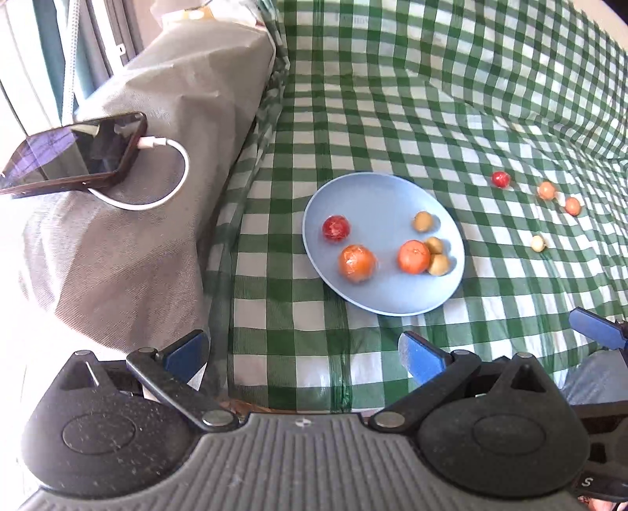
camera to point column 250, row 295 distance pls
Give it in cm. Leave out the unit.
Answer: 29
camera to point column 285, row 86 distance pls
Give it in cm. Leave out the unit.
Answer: 51
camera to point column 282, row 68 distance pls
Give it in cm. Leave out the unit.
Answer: 47
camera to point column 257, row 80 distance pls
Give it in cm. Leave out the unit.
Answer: 38
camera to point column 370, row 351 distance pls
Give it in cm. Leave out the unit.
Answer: 28
